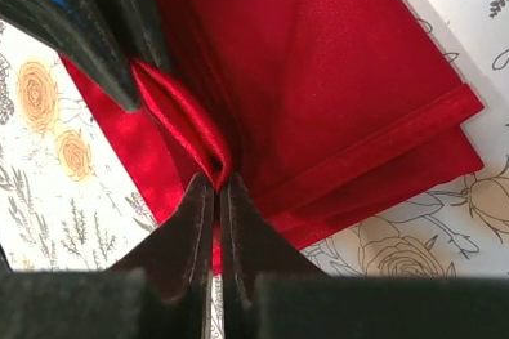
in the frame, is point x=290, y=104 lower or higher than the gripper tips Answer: In the frame, point x=290, y=104 appears higher than the gripper tips.
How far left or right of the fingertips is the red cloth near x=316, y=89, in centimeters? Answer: Maybe 3.0 centimeters right.
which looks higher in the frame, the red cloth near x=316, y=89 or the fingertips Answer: The red cloth near x=316, y=89 is higher in the frame.
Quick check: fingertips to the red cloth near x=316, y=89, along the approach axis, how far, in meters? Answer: Something like 0.026 meters.
